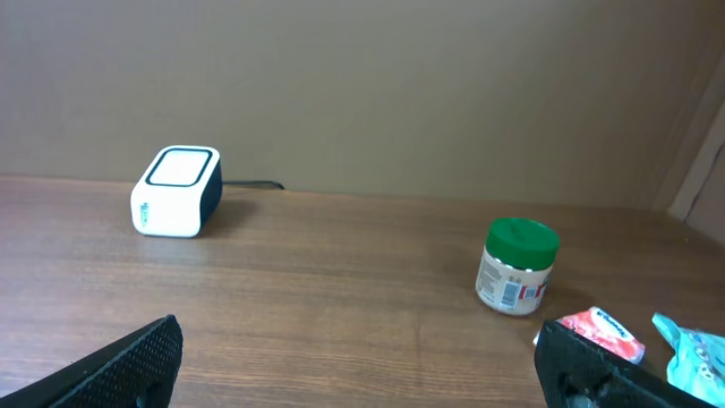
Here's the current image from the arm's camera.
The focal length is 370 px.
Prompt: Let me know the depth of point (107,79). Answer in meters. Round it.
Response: approx. 0.56 m

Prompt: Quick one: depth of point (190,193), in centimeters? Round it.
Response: approx. 46 cm

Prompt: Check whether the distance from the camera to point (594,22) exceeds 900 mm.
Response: no

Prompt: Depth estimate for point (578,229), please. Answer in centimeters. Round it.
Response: approx. 55 cm

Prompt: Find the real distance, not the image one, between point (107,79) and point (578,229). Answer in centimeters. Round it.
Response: approx. 76 cm

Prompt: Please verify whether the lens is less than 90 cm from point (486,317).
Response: yes

